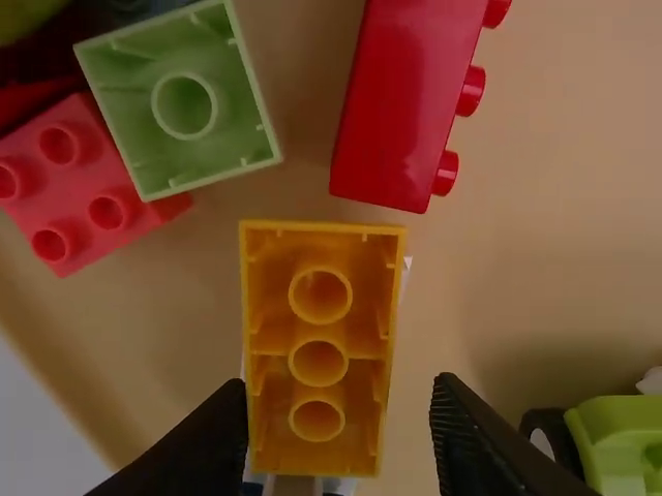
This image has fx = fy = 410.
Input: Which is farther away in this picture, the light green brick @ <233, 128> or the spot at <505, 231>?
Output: The spot at <505, 231> is the more distant one.
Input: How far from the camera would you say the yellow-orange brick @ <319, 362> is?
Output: The yellow-orange brick @ <319, 362> sits about 93mm away.
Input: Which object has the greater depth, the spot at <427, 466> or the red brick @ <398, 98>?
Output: The spot at <427, 466>.
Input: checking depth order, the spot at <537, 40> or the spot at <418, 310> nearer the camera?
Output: I'd say the spot at <537, 40>.
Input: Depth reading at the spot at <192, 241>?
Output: About 116mm.
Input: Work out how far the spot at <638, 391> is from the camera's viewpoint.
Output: Maybe 133mm.
